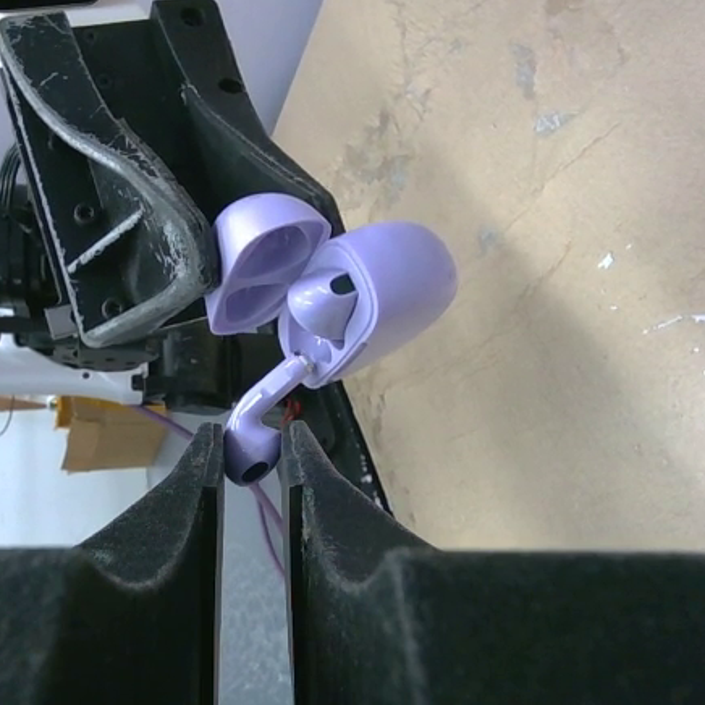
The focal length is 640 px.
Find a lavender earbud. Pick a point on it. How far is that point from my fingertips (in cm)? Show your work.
Where the fingertips would meet: at (254, 431), depth ≈ 15.0 cm
Lavender earbud: at (354, 295), depth ≈ 11.9 cm
Ahead = object depth - fingertip depth = 11.9 - 15.0 = -3.1 cm
Right of the fingertips ≈ 1.9 cm
Down from the fingertips ≈ -2.9 cm
Straight-line distance = √(ahead² + right² + down²) = √((-3.1)² + 1.9² + (-2.9)²) = 4.7 cm
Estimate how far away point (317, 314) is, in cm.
12.3
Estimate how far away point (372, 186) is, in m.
0.488
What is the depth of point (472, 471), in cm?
37.7
